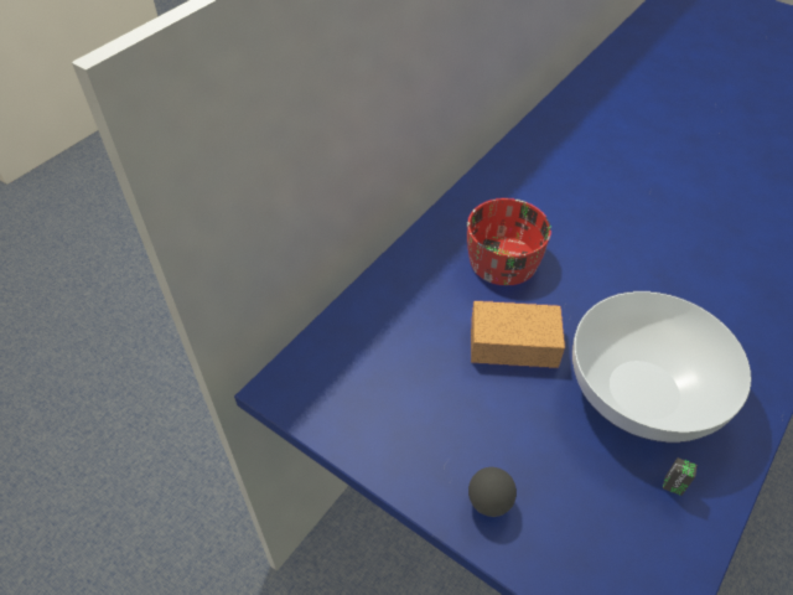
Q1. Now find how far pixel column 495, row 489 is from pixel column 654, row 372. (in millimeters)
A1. Approximately 332 mm

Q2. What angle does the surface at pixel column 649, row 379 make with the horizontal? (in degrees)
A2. Approximately 0 deg

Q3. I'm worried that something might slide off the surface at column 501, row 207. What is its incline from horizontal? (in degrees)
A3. Approximately 87 deg

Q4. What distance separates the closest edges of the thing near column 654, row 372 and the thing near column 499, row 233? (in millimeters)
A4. Approximately 130 mm

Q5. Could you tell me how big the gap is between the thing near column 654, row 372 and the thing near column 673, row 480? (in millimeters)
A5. Approximately 22 mm

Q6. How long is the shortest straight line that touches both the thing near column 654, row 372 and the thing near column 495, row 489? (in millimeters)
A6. Approximately 148 mm

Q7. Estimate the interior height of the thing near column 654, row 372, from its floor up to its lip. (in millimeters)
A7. Approximately 80 mm

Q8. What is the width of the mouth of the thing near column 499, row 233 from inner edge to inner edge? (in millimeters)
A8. Approximately 125 mm

